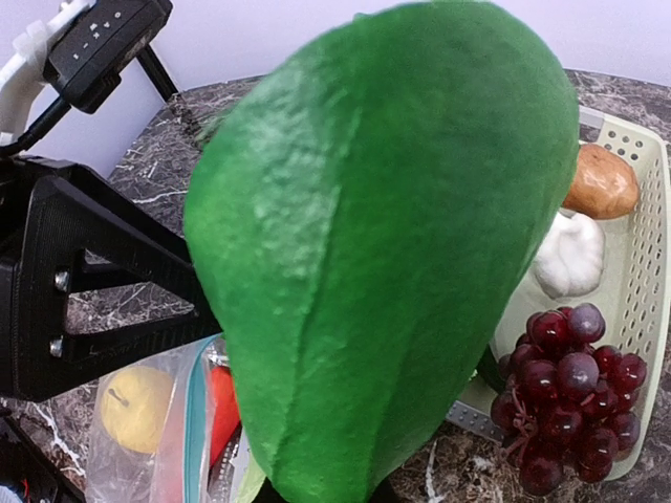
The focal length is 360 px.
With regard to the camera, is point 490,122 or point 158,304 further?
point 158,304

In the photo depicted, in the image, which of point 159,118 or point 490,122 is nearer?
point 490,122

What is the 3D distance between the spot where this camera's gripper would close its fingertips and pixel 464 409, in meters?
0.18

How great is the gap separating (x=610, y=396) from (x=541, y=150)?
14.7 cm

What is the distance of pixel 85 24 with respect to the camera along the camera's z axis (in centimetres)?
8.5

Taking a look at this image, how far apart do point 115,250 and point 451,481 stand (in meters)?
0.25

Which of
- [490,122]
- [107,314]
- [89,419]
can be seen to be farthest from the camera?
[107,314]

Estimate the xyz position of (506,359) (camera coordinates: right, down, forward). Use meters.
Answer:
(0.120, 0.071, 0.210)

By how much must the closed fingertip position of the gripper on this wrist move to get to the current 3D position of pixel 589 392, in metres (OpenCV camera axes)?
(0.115, 0.009, 0.026)

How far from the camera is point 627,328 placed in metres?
0.20

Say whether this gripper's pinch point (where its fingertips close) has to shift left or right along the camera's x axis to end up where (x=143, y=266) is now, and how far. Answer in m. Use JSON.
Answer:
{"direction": "left", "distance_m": 0.055}

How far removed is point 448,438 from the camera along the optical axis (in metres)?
0.23

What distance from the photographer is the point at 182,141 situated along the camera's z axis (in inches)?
21.86

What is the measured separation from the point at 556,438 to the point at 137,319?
40.5 cm

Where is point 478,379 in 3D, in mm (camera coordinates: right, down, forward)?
(116, 96, 244)

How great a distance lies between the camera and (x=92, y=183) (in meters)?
0.14

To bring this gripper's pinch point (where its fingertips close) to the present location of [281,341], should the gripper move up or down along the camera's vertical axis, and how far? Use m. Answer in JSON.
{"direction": "up", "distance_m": 0.038}

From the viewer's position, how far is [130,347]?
101 millimetres

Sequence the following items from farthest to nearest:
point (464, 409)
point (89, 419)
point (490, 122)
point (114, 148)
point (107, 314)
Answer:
point (114, 148), point (107, 314), point (89, 419), point (464, 409), point (490, 122)

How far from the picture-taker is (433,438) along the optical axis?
0.23m

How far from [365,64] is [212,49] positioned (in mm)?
739

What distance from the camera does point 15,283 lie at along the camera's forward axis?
0.229 feet

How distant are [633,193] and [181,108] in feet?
2.40

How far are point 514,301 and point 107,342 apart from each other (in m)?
0.28

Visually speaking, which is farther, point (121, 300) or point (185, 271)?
point (121, 300)

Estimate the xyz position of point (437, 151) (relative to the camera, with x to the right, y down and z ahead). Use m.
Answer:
(0.016, -0.014, 0.048)

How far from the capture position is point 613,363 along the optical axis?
13.4cm
